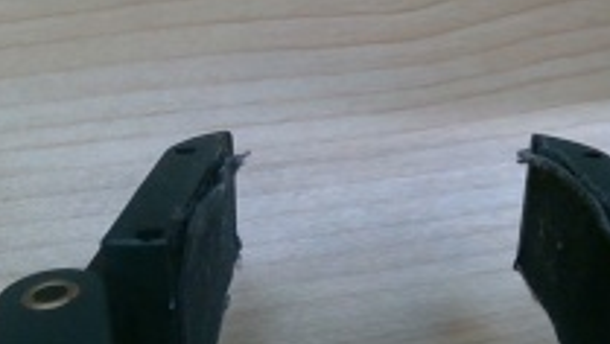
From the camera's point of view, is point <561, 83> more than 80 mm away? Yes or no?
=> yes
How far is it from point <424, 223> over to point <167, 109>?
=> 61 mm
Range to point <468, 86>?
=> It's roughly 145 mm from the lens.
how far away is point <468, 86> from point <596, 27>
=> Estimated: 39 mm.
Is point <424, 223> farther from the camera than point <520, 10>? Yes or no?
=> no
